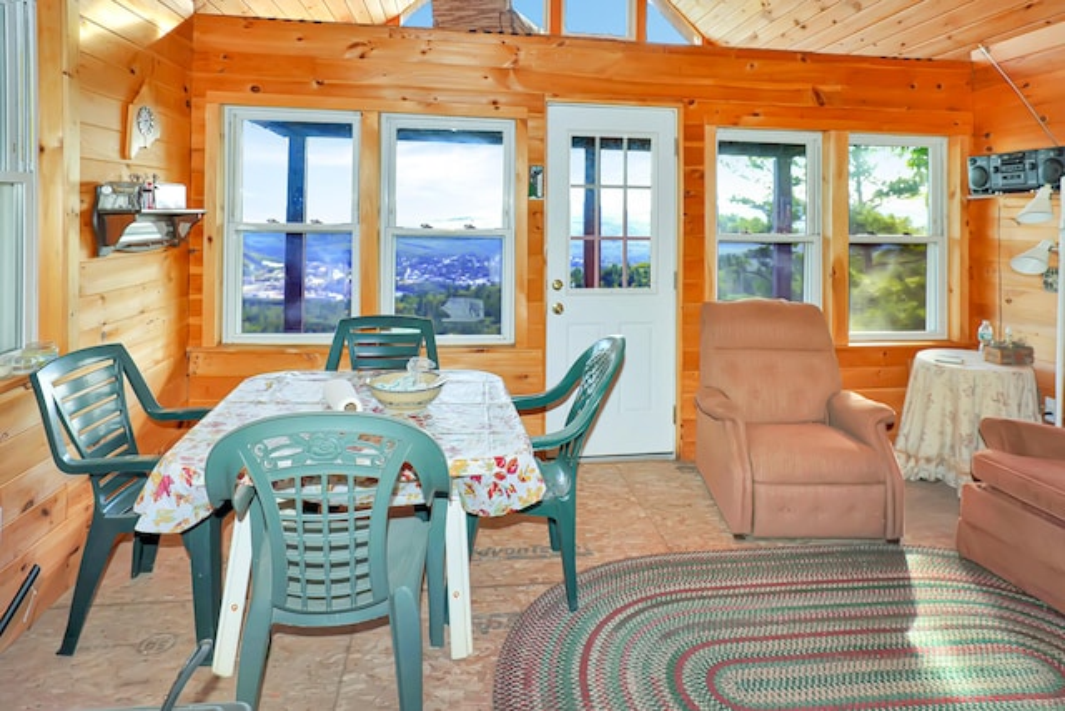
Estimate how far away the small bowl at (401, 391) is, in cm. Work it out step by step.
Opposite edges: (368, 383), (445, 382)
Real size ≈ 24.3 cm
Apparent size = √((445 − 368)² + (383 − 382)²) = 77 px
Focal length ≈ 740 px
Depth = focal length × real size ÷ apparent size = 740 × 24.3 ÷ 77 = 233.5 cm
